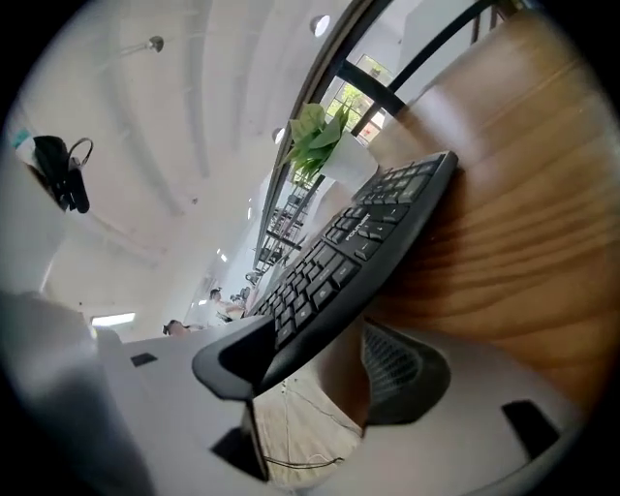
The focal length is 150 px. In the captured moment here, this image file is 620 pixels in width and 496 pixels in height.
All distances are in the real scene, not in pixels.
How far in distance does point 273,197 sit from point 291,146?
1.261ft

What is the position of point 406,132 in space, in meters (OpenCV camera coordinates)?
(0.187, -0.225, 0.216)

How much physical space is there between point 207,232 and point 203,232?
125mm

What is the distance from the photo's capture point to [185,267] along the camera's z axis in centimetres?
313.4

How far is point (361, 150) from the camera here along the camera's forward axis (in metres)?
0.239

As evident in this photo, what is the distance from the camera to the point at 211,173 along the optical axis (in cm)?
309.9

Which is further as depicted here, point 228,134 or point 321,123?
point 228,134

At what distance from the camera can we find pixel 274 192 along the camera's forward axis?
0.837 meters

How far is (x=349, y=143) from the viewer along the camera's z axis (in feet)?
0.739

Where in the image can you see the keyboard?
[349,263]

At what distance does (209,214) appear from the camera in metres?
3.456

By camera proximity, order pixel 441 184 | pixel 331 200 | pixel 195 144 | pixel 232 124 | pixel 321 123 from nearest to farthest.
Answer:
pixel 441 184 < pixel 321 123 < pixel 331 200 < pixel 195 144 < pixel 232 124

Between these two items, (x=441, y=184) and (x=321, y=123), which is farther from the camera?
(x=321, y=123)

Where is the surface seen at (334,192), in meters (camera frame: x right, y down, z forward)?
(0.080, -0.188, 0.491)

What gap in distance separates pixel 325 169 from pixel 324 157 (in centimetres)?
2.1

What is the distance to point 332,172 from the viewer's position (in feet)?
0.830

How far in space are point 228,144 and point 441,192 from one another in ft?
15.144

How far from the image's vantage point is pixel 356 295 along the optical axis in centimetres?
10.2
